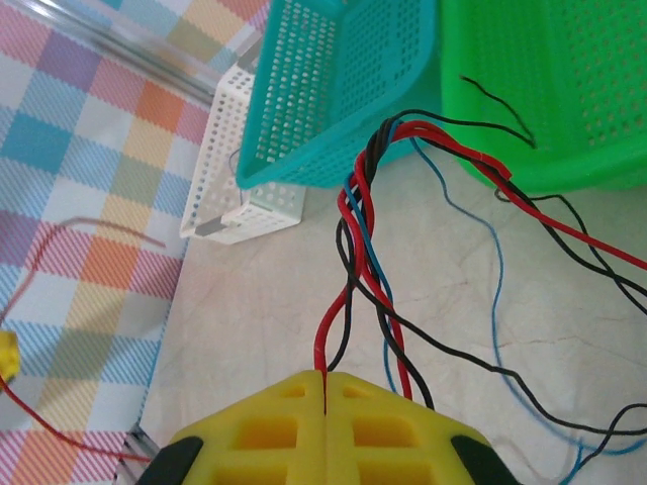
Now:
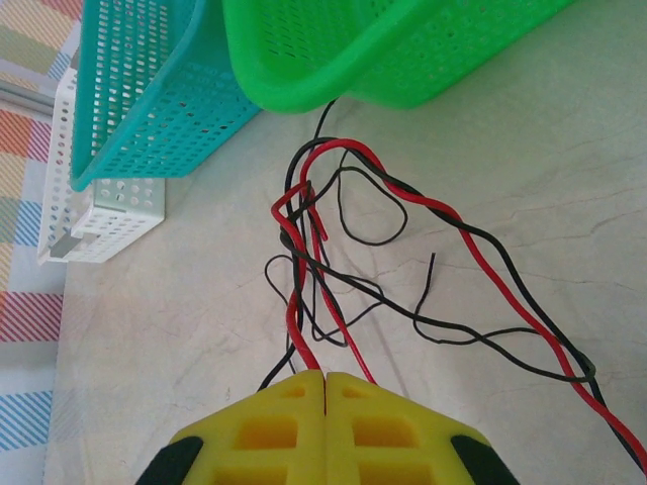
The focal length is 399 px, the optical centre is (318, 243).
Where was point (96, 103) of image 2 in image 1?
[265, 109]
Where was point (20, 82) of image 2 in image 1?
[183, 67]
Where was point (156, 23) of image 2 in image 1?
[324, 38]
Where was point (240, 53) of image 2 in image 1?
[455, 118]
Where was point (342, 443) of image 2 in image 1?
on the gripper
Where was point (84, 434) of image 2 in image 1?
[187, 391]
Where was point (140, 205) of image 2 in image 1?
[283, 206]
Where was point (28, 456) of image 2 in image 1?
[132, 393]
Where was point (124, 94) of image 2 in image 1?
[289, 103]
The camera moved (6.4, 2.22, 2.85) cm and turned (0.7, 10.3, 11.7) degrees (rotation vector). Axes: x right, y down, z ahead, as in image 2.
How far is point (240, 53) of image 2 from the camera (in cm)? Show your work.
In image 1: (455, 118)
Lens distortion: small
With the camera's turn undone = (455, 118) rotated by (-0.7, -10.3, -11.7) degrees = (353, 111)
Shift in x = 353 − 240 = 113 px
Pixels from centre = 353 − 318 = 35 px
Depth = (focal length × move right − pixels from centre × move ahead) / shift = (399 × 6.4 − 35 × 2.85) / 113 = (2553.6 − 99.75) / 113 = 2453.85 / 113 = 21.7 cm
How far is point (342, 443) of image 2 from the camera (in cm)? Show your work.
In image 1: it moves with the camera, so can't triangulate
Depth by eye ≈ 6.3 cm
